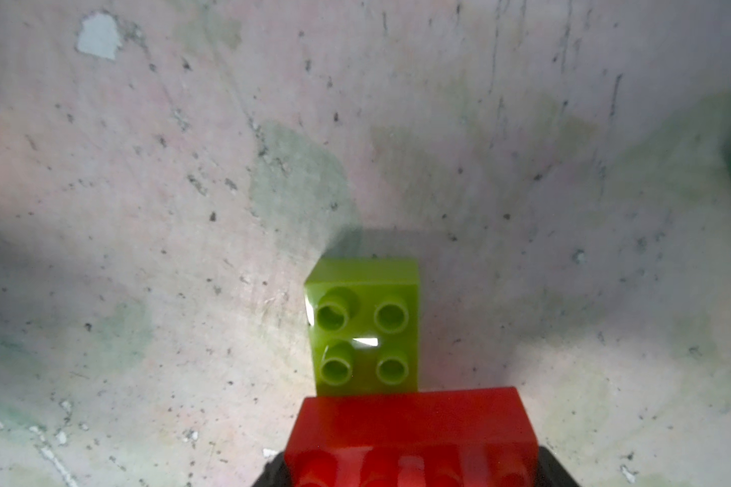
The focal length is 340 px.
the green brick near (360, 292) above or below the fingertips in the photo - above
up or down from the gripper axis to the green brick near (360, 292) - up
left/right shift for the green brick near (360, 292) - left: 1.1cm
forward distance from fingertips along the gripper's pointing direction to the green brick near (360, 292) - 1.0cm
